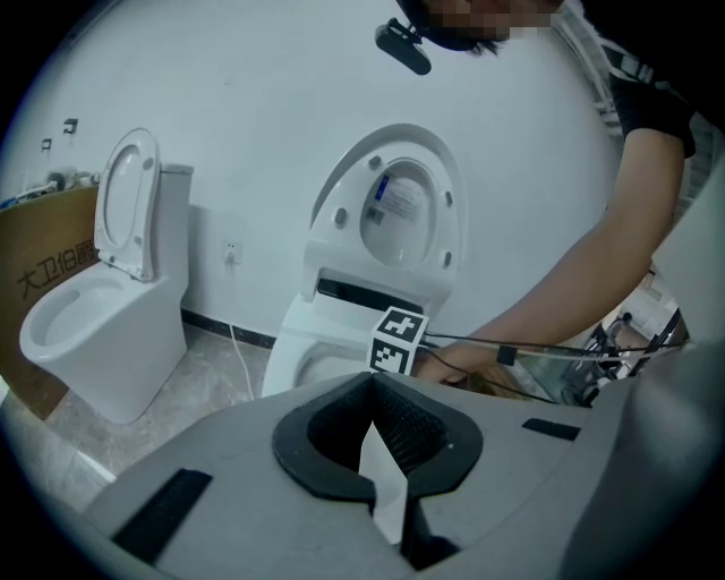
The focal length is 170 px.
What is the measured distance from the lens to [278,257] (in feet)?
1.863

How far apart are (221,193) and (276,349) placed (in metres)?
0.569

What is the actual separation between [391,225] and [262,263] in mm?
471

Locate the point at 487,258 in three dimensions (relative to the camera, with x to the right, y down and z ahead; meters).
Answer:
(0.546, -0.131, 0.675)

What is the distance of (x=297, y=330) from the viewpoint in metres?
0.374

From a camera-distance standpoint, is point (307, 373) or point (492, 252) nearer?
point (307, 373)

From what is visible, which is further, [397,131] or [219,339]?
[219,339]

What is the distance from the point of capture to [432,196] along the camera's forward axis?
448 mm

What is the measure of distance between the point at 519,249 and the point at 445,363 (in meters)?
0.849

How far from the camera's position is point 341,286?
0.419m

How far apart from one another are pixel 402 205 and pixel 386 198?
5.1cm

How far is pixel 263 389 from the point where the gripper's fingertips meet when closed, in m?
0.254

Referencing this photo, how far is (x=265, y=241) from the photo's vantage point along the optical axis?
0.539 meters

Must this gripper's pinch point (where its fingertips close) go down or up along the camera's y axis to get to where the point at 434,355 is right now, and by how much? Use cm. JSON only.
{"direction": "down", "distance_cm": 4.6}

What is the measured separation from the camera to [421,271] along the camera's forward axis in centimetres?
41.7

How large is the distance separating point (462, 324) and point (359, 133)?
94.6 centimetres

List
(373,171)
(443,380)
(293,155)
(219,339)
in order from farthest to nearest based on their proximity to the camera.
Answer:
(219,339)
(293,155)
(373,171)
(443,380)

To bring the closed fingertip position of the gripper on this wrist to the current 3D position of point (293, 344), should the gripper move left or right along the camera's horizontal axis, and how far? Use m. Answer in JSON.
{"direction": "left", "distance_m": 0.169}

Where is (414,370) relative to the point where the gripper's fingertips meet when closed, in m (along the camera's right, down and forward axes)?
(0.062, 0.070, 0.125)

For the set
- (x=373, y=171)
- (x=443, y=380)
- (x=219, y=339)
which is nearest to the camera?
(x=443, y=380)

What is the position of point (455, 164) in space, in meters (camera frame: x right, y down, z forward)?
(0.274, -0.379, 0.425)

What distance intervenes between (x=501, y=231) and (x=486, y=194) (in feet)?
0.619

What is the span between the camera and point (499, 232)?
0.626 metres

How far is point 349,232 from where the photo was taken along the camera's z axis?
0.371 meters

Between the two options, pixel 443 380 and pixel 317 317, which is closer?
pixel 443 380

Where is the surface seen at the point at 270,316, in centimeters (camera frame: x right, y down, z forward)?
(-40.6, 12.2, 66.1)

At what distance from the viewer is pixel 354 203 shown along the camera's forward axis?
370 millimetres
